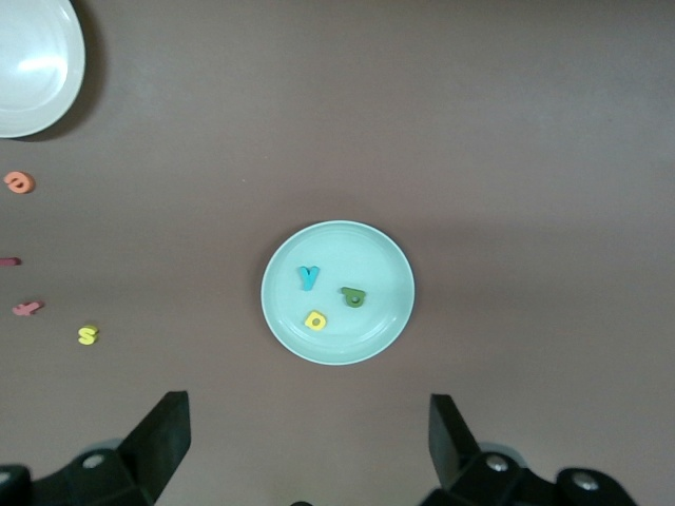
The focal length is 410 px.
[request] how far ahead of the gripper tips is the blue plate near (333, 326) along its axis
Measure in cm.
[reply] It's 39.0 cm.
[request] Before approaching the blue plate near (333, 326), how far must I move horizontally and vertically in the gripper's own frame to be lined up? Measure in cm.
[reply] Go 0.6 cm right and 8.4 cm down.
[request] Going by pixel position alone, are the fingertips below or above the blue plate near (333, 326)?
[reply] The fingertips appear below the blue plate near (333, 326) in the picture.
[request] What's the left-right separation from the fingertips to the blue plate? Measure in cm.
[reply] Maybe 0.6 cm right.
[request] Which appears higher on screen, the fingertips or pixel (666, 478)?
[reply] The fingertips are higher in the picture.
